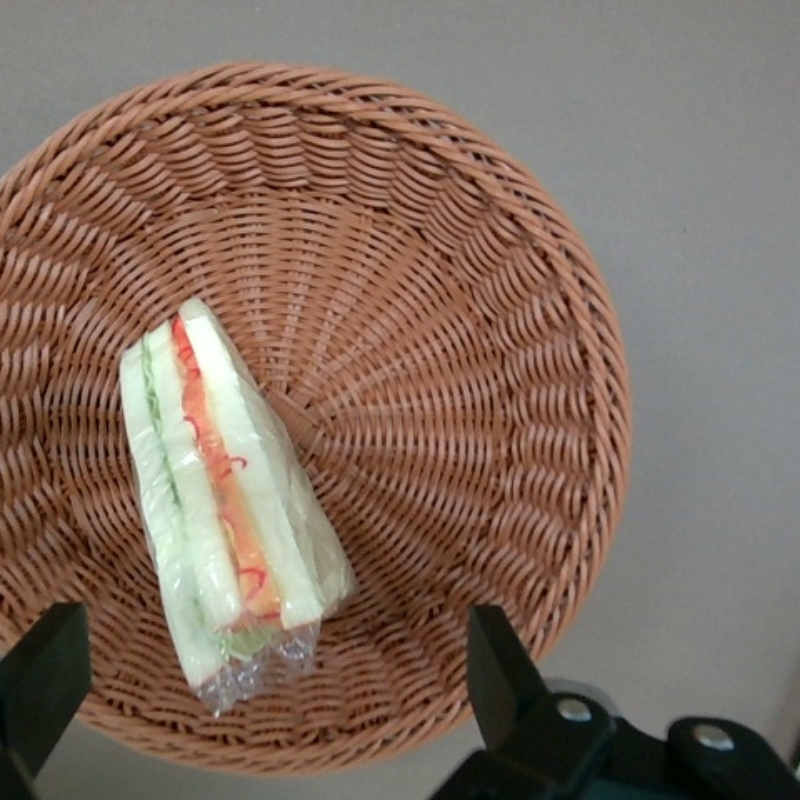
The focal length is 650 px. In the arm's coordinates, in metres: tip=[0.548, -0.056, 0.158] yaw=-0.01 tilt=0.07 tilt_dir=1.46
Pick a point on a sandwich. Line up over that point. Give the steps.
Sandwich: pixel (230, 509)
Spot straight below the gripper: (290, 564)
Gap right in the picture ≈ -0.021 m
Gap up in the picture ≈ 0.014 m
Picture right, in the arm's axes = (cos(yaw), sin(yaw)) = (cos(-0.01), sin(-0.01)) = (1.000, -0.010)
Picture up, in the arm's axes = (-sin(yaw), cos(yaw)) = (0.010, 1.000)
Move = gap right × picture right + gap up × picture up = -0.021 × (1.000, -0.010) + 0.014 × (0.010, 1.000) = (-0.021, 0.014) m
Goal = tip + move = (0.548, -0.056) + (-0.021, 0.014) = (0.527, -0.042) m
Length of the move = √((-0.021)² + 0.014²) = 0.025 m
Lined up before moving (within 0.02 m)? 0.025 ≥ 0.02, so no
